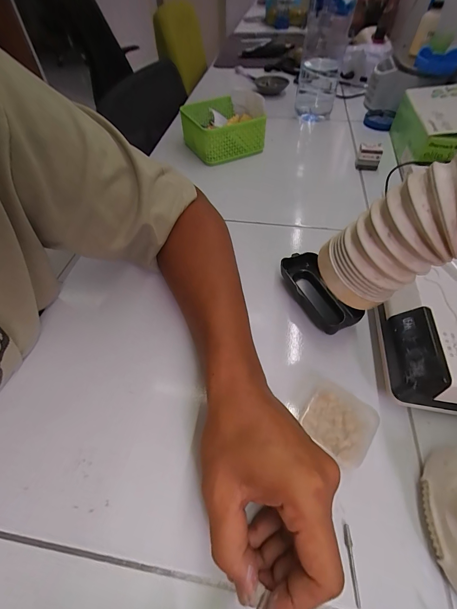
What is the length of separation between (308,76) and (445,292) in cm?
59.2

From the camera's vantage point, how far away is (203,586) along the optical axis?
0.668 feet

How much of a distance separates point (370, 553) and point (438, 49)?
0.963m

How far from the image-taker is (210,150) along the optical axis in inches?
21.10

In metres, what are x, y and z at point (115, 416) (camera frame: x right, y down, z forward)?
(-0.106, 0.105, 0.279)

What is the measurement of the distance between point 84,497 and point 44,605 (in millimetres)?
61

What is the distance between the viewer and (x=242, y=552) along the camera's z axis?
181 mm

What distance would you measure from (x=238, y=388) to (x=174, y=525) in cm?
11.4

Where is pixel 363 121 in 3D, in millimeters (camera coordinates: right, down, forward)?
(306, -414, 671)

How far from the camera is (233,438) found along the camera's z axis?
7.76 inches

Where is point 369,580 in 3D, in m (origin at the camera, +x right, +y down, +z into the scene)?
(0.097, 0.189, 0.203)

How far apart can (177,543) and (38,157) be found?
0.970 ft

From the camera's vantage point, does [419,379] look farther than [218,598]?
Yes

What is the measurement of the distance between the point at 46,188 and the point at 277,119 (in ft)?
2.173

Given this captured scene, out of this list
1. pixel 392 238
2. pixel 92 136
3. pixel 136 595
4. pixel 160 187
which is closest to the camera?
pixel 392 238

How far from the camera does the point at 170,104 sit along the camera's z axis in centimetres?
108.4

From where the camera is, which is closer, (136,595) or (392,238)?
(392,238)

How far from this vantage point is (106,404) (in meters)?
0.287

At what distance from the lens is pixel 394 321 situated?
11.01 inches

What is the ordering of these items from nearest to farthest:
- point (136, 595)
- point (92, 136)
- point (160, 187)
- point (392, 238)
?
point (392, 238) < point (136, 595) < point (92, 136) < point (160, 187)

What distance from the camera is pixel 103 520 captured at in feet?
0.743

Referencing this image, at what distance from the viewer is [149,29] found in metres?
1.823

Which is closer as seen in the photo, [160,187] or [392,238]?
[392,238]
